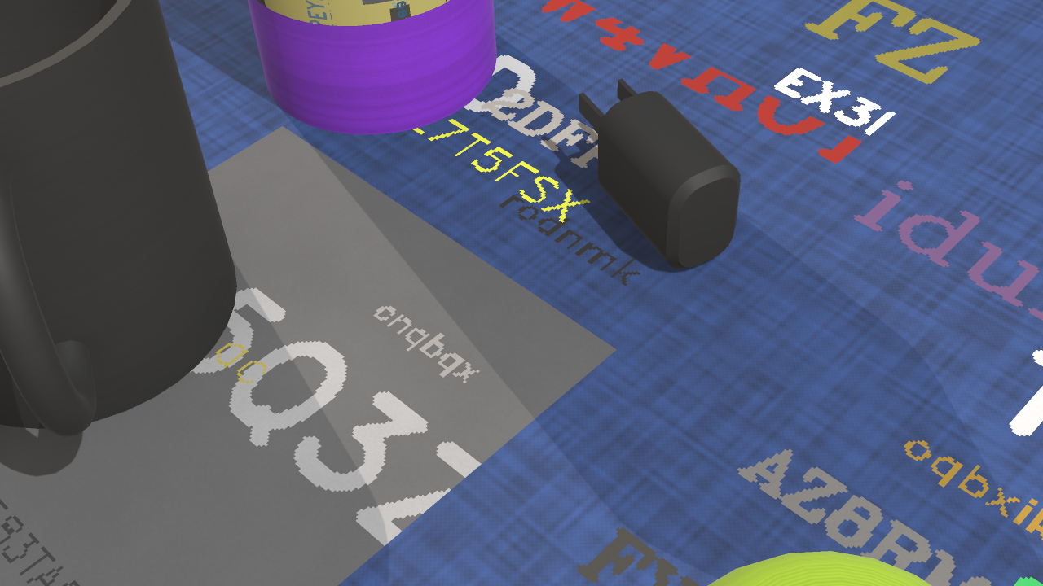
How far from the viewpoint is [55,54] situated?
26.3 centimetres

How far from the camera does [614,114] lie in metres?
0.35

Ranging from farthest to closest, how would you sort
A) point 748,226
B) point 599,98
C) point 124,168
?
point 599,98 > point 748,226 > point 124,168

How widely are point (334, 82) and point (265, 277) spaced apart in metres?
0.07

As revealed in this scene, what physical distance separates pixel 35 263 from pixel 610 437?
0.454 ft

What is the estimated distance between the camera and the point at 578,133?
396 mm

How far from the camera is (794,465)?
0.31 metres

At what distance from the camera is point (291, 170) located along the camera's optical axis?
39.0 cm

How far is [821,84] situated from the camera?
1.338ft

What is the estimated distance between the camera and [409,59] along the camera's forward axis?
1.255 ft

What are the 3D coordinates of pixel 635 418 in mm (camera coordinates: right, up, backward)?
(28, -31, -320)

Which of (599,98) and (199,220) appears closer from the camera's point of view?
(199,220)

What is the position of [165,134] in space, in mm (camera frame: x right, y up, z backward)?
(-82, 36, -298)

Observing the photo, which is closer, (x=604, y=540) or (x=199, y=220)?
(x=604, y=540)

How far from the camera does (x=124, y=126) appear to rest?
0.28 m

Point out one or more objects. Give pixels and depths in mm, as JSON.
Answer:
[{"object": "charger", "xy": [665, 176], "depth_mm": 335}]

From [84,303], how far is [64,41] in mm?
80

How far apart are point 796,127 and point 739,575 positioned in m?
0.20
